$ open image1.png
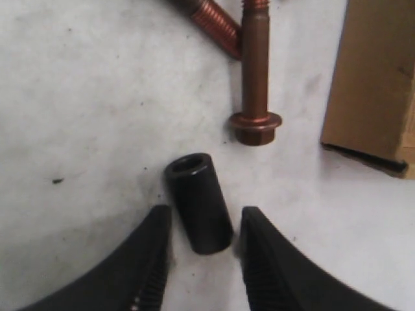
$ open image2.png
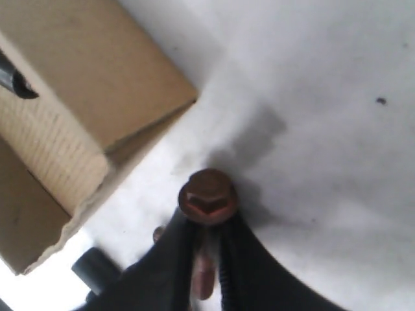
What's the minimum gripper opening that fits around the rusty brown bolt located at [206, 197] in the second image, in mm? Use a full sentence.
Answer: The rusty brown bolt located at [206, 197] in the second image is roughly 19 mm across.
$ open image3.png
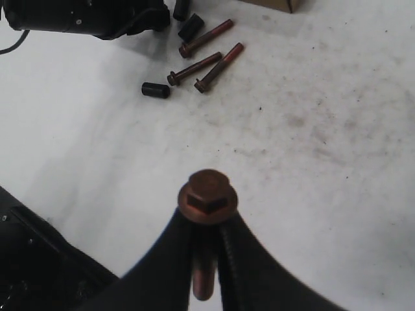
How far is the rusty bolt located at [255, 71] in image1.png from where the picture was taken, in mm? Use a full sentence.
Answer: Along the camera's viewing axis, the rusty bolt located at [255, 71] in image1.png is 112 mm out.
